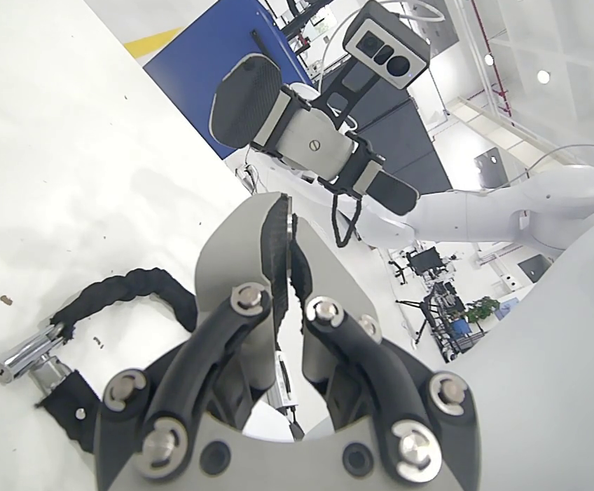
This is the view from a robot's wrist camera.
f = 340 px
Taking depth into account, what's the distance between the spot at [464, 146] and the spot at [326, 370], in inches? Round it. 297 inches
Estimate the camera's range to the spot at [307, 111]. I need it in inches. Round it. 10 inches
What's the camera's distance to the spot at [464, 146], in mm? 6559 millimetres
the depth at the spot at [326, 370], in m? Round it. 0.09 metres
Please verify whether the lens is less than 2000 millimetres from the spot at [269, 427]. Yes
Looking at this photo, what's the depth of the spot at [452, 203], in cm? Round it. 53 centimetres
